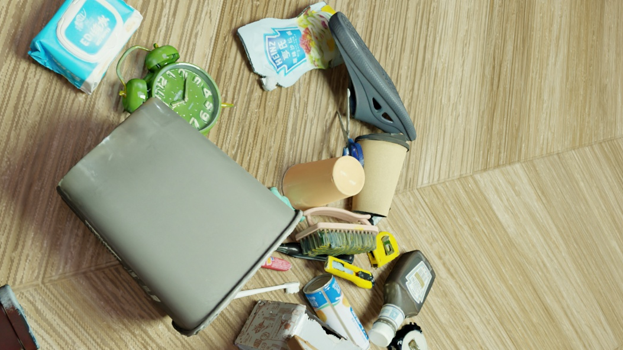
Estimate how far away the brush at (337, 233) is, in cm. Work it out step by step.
Edges: (297, 234), (378, 234)
Actual size across the view ≈ 12.8 cm
Size in pixels = 378 - 297 = 81 px
Focal length ≈ 540 px
Distance = focal length * actual size / size in pixels = 540 * 12.8 / 81 = 85.3 cm
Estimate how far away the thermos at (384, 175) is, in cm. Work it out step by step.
Edges: (382, 132), (378, 216)
Actual size across the view ≈ 14.2 cm
Size in pixels = sqrt((382 - 378)^2 + (216 - 132)^2) = 84 px
Distance = focal length * actual size / size in pixels = 540 * 14.2 / 84 = 91.3 cm
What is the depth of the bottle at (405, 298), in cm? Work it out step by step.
Edges: (422, 253), (378, 346)
Actual size across the view ≈ 17.3 cm
Size in pixels = sqrt((422 - 378)^2 + (346 - 253)^2) = 103 px
Distance = focal length * actual size / size in pixels = 540 * 17.3 / 103 = 90.7 cm
